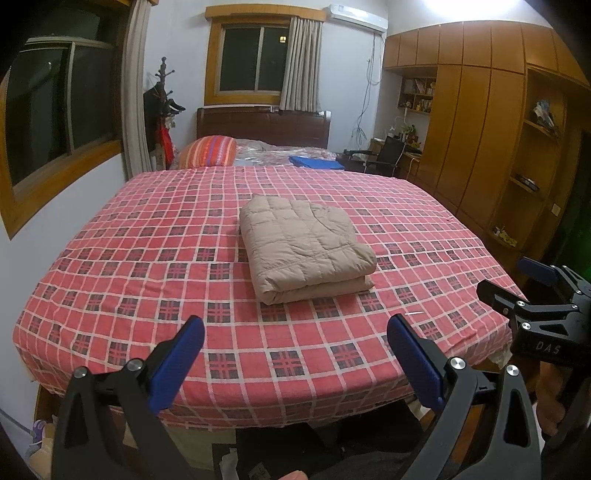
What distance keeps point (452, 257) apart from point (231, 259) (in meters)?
0.595

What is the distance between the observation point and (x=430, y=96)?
2.065 metres

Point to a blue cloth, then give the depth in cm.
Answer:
(316, 163), 203.5 cm

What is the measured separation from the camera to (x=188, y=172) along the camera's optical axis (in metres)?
0.909

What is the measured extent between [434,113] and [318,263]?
231.4 centimetres

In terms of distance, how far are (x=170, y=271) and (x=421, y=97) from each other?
3.520 meters

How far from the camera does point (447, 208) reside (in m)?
1.754

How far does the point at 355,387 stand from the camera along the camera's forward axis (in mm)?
260

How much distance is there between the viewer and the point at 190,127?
8.688ft

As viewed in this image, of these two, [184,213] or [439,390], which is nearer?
[439,390]

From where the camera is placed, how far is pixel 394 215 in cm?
71.2

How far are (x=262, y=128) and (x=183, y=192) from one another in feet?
8.061

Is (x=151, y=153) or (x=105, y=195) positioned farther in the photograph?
(x=151, y=153)

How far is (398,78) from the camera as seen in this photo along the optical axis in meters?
2.471

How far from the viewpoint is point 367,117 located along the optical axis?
9.328 feet

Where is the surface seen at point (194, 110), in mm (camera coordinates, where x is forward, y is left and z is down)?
(2537, 1428, -2006)

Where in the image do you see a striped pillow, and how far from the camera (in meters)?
(211, 151), 1.510 meters

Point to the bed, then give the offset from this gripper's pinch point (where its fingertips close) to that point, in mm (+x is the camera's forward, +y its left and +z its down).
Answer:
(111, 281), offset (228, 387, 26)

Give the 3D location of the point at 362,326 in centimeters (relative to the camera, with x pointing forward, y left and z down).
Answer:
(34.5, -11.0, 12.1)

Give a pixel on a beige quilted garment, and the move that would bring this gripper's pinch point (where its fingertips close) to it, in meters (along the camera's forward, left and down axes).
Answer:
(306, 246), offset (0.274, -0.019, -0.044)

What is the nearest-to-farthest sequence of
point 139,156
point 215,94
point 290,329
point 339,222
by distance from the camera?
point 290,329 < point 339,222 < point 139,156 < point 215,94
